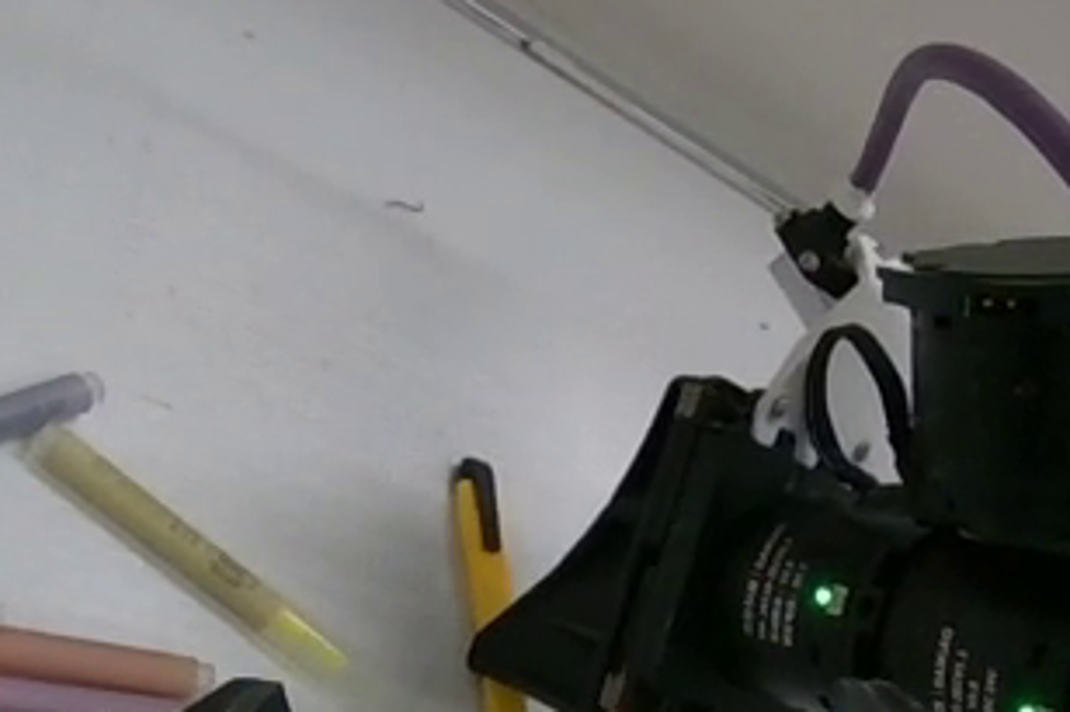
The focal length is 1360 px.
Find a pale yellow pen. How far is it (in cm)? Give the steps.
Position in the image: (64, 460)
Edge pixels: (37, 437), (340, 670)
Size in the image = sqrt((340 - 37)^2 + (670 - 437)^2) = 382 px
Actual size ≈ 10.5 cm
Distance from the camera = focal length * actual size / size in the image = 1360 * 10.5 / 382 = 37.4 cm
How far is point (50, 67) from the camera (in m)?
0.43
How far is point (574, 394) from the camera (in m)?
0.54
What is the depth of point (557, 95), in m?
0.63
